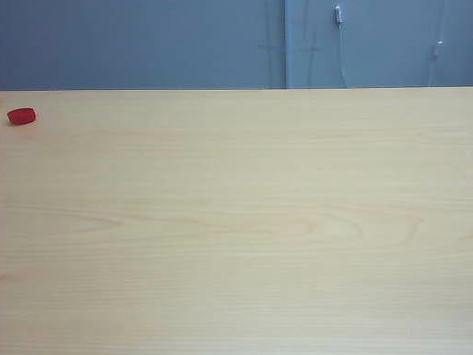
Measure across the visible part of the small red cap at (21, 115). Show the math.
True size ~ 3.5 cm
Edges: (8, 118), (34, 113)
Size in the image = sqrt((34 - 8)**2 + (118 - 113)**2) = 26 px
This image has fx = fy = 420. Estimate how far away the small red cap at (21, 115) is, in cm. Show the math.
Distance = focal length * true size / size in the image = 420 * 3.5 / 26 = 56.5 cm
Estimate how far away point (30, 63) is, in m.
1.765
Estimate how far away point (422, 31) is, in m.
1.727
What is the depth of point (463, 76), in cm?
181.7
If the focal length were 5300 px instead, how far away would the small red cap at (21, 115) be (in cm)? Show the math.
Distance = focal length * true size / size in the image = 5300 * 3.5 / 26 = 713.5 cm
